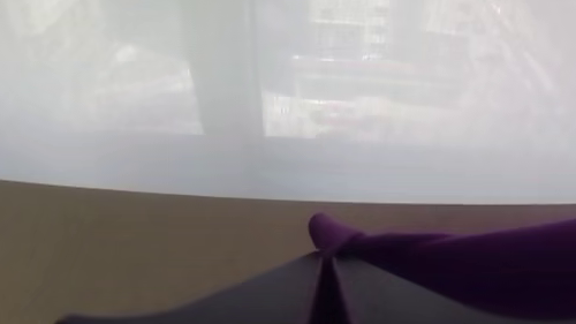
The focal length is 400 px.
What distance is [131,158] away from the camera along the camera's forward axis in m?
0.58

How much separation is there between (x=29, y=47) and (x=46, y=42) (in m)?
0.03

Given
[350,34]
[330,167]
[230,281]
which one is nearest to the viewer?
[230,281]

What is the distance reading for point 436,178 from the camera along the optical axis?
1.857 feet

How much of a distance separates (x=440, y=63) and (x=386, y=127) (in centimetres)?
11.5

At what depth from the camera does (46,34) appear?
1.391ft

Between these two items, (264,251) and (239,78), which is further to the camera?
(239,78)

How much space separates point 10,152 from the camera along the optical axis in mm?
586

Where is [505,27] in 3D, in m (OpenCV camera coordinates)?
(0.247, -0.156, 0.389)

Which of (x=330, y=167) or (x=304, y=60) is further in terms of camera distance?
(x=330, y=167)

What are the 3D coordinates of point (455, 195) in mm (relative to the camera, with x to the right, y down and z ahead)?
(262, 53, 583)

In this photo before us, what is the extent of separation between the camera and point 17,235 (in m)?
0.24

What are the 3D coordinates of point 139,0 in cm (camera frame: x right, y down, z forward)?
(-17.0, -18.0, 40.1)

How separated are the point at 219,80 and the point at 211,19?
83mm

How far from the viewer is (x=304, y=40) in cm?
43.4

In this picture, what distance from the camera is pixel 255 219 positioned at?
248 mm

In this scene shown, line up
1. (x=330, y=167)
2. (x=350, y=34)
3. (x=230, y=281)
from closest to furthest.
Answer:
1. (x=230, y=281)
2. (x=350, y=34)
3. (x=330, y=167)

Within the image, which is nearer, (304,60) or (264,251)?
(264,251)

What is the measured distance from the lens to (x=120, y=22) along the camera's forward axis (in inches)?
16.56

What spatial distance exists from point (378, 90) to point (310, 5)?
13.7 cm

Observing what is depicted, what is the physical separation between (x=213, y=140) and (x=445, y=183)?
350 mm

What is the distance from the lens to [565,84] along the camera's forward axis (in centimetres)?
42.4

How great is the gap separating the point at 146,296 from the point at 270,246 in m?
0.08
